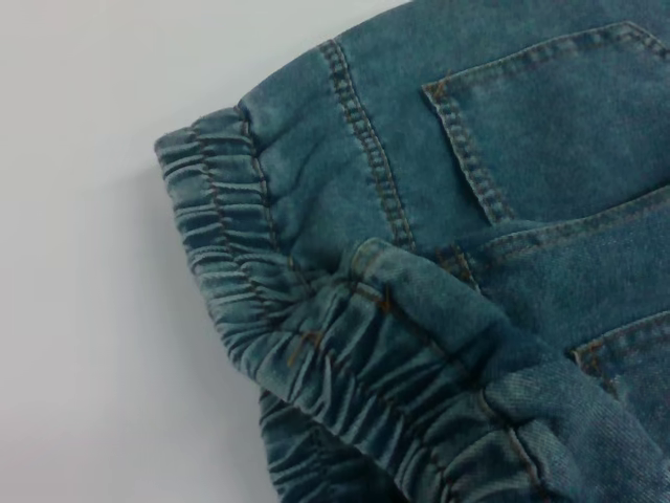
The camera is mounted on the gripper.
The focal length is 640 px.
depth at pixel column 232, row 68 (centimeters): 33
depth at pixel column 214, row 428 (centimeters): 25
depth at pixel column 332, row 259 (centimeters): 26
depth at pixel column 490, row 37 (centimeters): 31
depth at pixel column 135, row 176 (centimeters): 30
